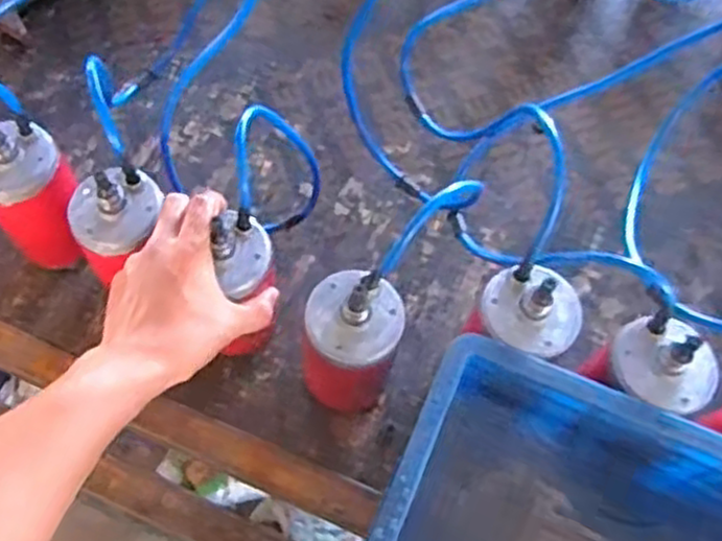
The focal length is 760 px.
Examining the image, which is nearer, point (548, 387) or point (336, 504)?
point (548, 387)

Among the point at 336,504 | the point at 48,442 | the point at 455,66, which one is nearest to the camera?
the point at 48,442

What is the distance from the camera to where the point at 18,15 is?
32.18 inches

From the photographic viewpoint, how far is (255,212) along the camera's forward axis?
736 millimetres

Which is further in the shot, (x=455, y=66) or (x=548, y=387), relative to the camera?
(x=455, y=66)

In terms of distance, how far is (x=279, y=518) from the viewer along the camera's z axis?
1.247 m

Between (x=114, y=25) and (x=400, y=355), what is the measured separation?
49.2cm

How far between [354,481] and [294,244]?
22.9cm

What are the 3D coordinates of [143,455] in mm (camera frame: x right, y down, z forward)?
(-401, 342, 1373)

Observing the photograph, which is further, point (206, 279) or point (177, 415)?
point (177, 415)

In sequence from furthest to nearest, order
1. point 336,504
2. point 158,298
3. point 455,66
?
1. point 455,66
2. point 336,504
3. point 158,298

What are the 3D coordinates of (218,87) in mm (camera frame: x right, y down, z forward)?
(-151, -194, 794)

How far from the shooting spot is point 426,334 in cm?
70.1

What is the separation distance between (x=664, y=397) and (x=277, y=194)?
39.8 cm

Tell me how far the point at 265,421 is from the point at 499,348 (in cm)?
23.0

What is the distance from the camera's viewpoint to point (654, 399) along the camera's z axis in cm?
54.3

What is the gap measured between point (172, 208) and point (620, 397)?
0.352 m

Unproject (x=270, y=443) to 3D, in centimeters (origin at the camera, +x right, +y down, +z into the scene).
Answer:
(-7.9, 15.1, 65.5)

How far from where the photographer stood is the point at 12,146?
584mm

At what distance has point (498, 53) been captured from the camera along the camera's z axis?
0.835 m

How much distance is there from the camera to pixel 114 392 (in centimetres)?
46.3

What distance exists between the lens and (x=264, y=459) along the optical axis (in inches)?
25.77

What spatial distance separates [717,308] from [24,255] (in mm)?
649
